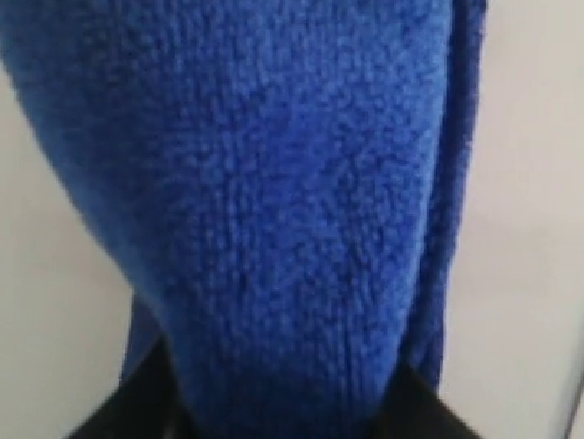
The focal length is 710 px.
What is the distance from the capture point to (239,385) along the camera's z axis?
0.08 metres

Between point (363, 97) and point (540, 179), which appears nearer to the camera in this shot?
point (363, 97)

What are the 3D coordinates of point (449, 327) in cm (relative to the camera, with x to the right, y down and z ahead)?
(3.0, 2.1, 14.0)

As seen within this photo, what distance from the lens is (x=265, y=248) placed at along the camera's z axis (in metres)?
0.08

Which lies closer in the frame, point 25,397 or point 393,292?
point 393,292

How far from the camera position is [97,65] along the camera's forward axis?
7.2cm

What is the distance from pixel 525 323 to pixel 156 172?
0.09 metres

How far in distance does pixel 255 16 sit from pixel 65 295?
0.09m

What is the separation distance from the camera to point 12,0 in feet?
0.24

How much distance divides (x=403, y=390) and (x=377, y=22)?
44 mm

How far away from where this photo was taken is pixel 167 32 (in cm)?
7.1

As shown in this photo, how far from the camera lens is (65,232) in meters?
0.14

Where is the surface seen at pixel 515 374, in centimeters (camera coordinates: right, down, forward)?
(4.3, 3.0, 14.3)

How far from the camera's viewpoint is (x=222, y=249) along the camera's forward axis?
79mm

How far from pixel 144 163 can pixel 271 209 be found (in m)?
0.01

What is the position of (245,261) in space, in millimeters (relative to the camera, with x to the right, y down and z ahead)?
(-5, 5, 79)

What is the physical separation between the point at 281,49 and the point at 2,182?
0.08 metres

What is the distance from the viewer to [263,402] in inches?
3.33

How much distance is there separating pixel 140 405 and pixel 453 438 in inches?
1.35

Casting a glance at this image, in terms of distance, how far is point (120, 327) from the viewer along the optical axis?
0.14 meters

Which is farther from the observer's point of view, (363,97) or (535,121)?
(535,121)
